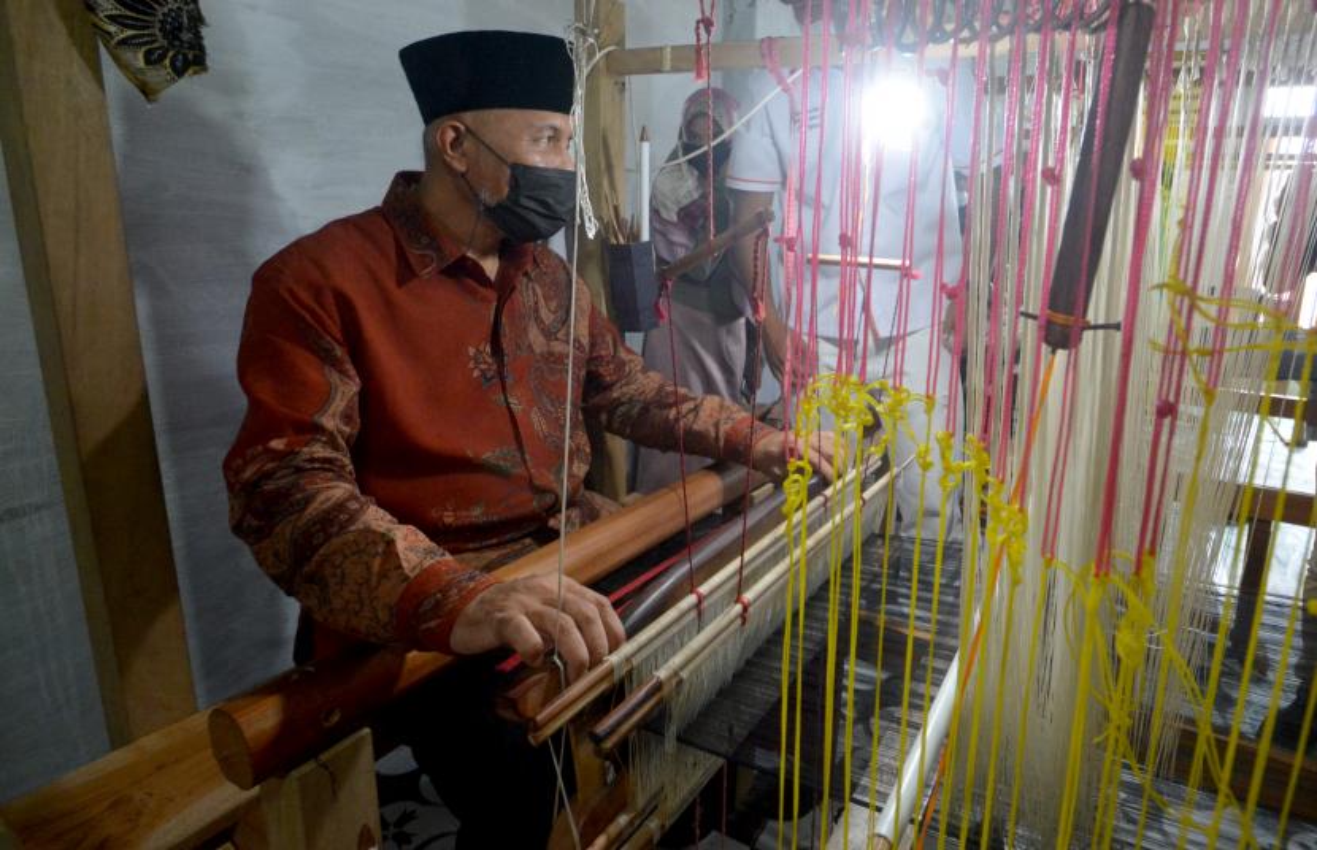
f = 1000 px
Next: the surface at (594, 397) or the red batik shirt located at (424, 416), which is closer to the camera? Answer in a sentence.
It looks like the red batik shirt located at (424, 416) is nearer.
Next: the surface at (502, 533) or the surface at (268, 348), which is closer to the camera? Answer in a sentence.
It looks like the surface at (268, 348) is nearer.
So how far is the black peci cap located at (487, 72) from the red batik shirt located at (424, 416)? Roughly is fine. Answer in a sentence.
I'd say 0.5 m.
